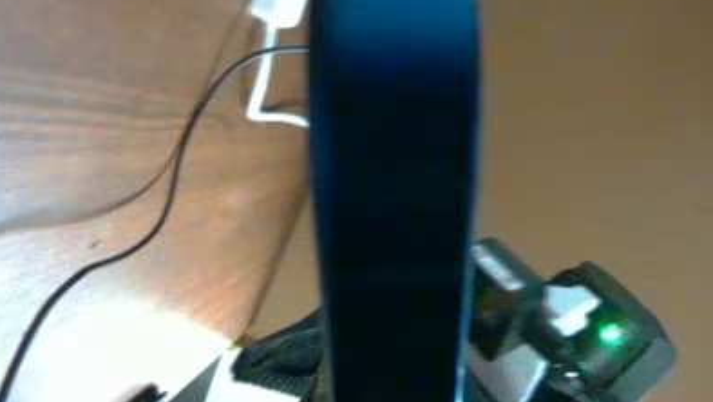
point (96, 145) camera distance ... 37.8 cm
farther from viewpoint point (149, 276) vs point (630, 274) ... Point (630, 274)
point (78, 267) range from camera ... 42.6 cm
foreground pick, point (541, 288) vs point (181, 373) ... Point (541, 288)
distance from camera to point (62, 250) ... 39.8 cm
